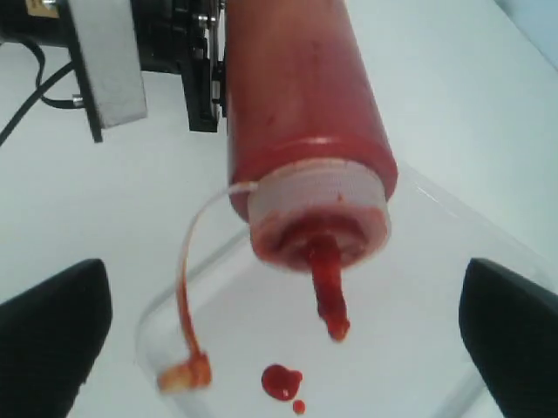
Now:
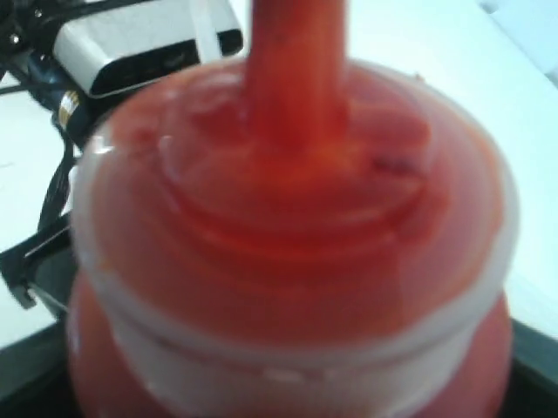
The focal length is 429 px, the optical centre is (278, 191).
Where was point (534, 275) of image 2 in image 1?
[485, 204]
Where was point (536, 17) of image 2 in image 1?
out of view
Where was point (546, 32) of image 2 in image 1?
out of view
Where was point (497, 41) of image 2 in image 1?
out of view
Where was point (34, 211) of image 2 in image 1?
out of view
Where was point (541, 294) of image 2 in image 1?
[493, 222]
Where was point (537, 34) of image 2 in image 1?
out of view
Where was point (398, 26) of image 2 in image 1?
out of view
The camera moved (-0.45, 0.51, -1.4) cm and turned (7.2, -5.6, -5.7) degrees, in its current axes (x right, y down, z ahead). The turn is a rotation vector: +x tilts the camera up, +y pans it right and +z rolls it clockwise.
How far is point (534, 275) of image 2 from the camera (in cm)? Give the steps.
Match in image 1: (485, 204)
Lens distortion: small
Corrected for the turn = (485, 204) rotated by (-7.2, 5.6, 5.7) degrees = (538, 285)
Parallax in y = 285 - 275 = 10 px
Pixels from centre = 285 - 191 = 94 px
Depth = (focal length * move down - pixels from centre * move ahead) / parallax = (429 * 0.51 - 94 * (-1.4)) / 10 = (218.79 - (-131.6)) / 10 = 350.39 / 10 = 35.0 cm
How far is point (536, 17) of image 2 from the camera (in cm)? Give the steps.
Match in image 1: out of view, so can't triangulate
Depth by eye: about 52.9 cm
